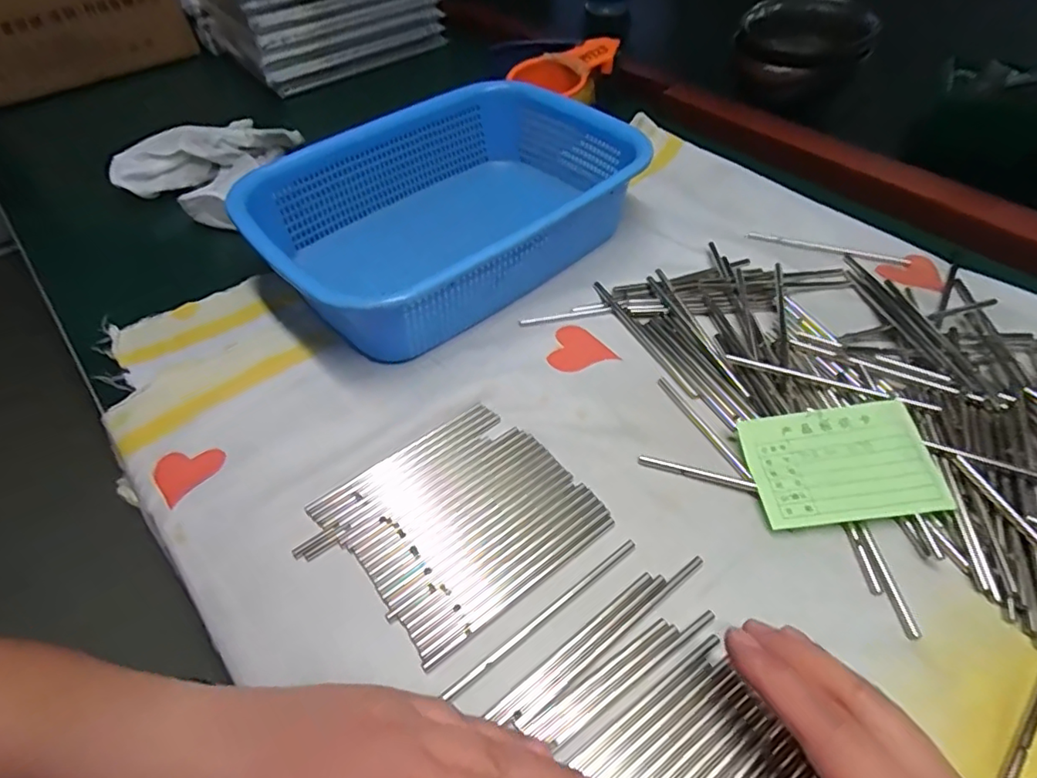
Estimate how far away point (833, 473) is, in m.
0.30
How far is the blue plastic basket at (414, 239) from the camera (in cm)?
44.9
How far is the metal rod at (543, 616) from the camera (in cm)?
27.4
